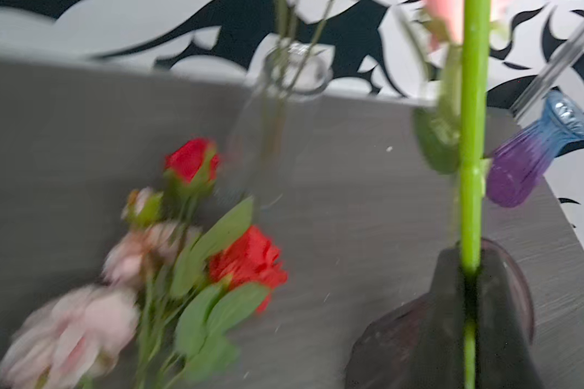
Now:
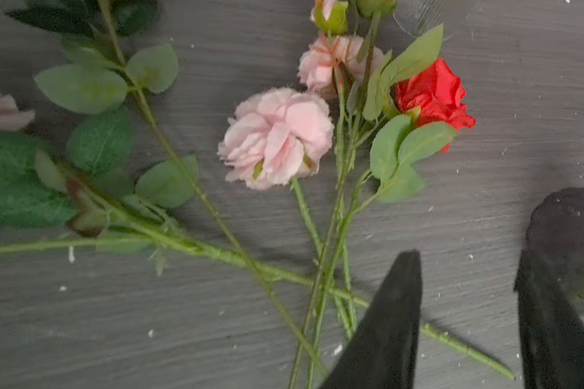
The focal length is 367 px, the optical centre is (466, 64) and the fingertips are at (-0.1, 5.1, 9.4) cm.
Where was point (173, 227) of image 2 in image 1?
out of view
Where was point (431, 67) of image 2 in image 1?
[244, 234]
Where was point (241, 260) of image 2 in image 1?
out of view
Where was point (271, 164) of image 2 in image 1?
[59, 371]
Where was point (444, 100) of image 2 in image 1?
[255, 262]
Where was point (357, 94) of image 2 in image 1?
[166, 276]
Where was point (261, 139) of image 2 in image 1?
[51, 344]
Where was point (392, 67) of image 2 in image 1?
[201, 243]
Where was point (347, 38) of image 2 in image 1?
[161, 225]
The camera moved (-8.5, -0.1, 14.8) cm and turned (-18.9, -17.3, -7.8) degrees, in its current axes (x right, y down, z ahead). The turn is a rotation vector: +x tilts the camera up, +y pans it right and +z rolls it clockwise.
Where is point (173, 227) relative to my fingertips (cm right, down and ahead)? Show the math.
Match in image 1: out of view, so can't triangulate
Depth ~ 23.6 cm
Right of the camera ~ -19.0 cm
Down from the camera ~ 9.9 cm
Offset = (right, down, depth) - fingertips = (-19.0, 9.9, 23.6) - (-0.1, 5.1, 9.4) = (-18.9, 4.8, 14.2) cm
Would closing now pinch that exact spot? no
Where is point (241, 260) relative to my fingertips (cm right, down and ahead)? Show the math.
Match in image 1: out of view, so can't triangulate
Depth ~ 24.6 cm
Right of the camera ~ -15.2 cm
Down from the camera ~ 12.3 cm
Offset = (right, down, depth) - fingertips = (-15.2, 12.3, 24.6) - (-0.1, 5.1, 9.4) = (-15.1, 7.2, 15.2) cm
Would closing now pinch that exact spot? no
